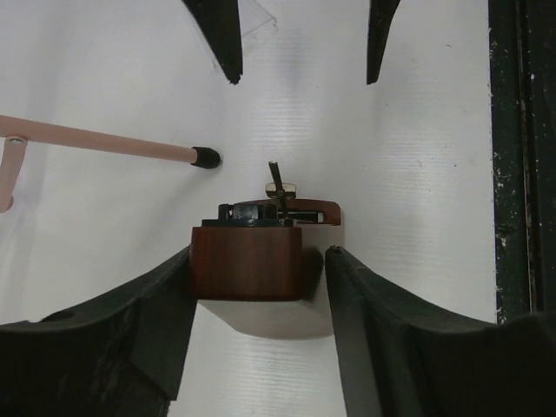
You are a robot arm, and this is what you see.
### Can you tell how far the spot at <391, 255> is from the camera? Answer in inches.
11.6 in

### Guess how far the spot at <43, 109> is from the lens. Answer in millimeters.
367 mm

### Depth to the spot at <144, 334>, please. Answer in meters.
0.085 m

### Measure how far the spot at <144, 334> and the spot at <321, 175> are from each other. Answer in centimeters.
24.9 cm

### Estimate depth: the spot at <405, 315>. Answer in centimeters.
7.5 cm

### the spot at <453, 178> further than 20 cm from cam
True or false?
true

